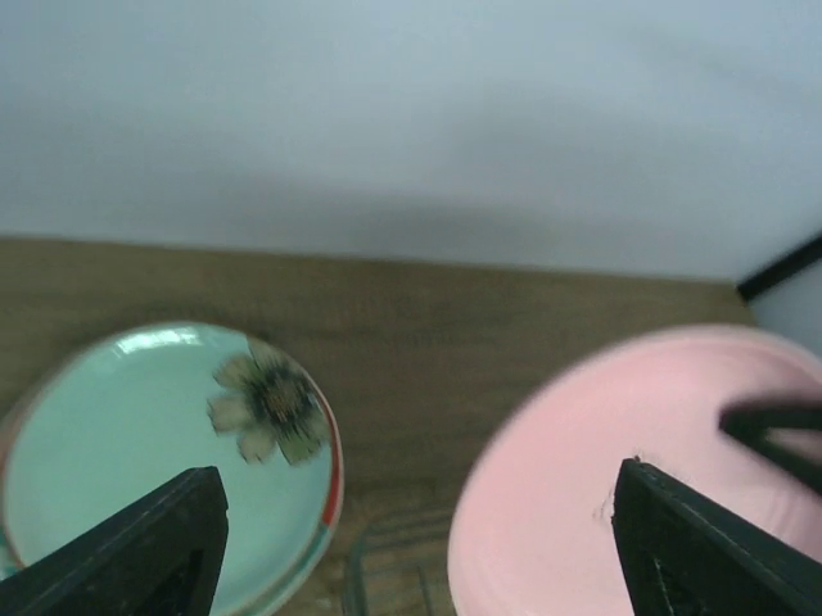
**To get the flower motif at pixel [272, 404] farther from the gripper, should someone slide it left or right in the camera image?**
left

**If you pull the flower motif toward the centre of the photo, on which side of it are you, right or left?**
right

